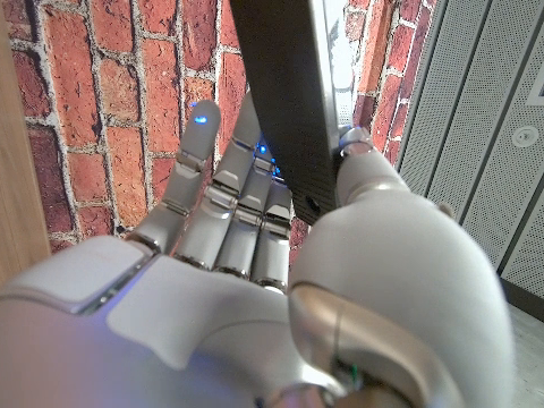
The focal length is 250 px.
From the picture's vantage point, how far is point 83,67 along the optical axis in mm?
398

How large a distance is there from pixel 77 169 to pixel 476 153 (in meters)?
1.457

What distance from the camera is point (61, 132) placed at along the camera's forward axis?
1.349ft

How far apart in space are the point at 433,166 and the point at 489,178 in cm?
22.7

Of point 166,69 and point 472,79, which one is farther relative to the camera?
point 472,79

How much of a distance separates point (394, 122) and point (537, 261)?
0.863m

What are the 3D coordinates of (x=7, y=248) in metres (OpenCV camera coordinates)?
(-0.361, 0.056, 0.314)

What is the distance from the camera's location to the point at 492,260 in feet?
3.795

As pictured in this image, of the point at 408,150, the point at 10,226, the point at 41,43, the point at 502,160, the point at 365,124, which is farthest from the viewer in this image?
the point at 408,150

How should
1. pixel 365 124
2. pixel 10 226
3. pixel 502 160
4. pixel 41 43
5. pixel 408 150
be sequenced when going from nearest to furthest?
1. pixel 10 226
2. pixel 41 43
3. pixel 365 124
4. pixel 502 160
5. pixel 408 150

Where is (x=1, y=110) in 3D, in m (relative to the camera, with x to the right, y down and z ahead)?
(-0.370, -0.118, 0.320)

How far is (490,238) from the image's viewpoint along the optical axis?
1159 mm

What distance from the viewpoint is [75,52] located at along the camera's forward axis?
0.390 metres

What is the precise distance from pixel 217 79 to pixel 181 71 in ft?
0.217

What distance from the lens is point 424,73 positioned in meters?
1.337

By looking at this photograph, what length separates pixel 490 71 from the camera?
1128mm

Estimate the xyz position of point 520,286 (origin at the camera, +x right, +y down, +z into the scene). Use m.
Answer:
(0.992, 0.307, 1.085)

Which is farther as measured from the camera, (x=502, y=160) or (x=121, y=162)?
(x=502, y=160)

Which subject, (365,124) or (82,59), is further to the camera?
(365,124)

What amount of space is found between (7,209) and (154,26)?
344 millimetres

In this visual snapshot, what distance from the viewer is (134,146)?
465 mm

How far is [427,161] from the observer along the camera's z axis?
1.348 metres

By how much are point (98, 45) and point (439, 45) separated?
144.8 centimetres
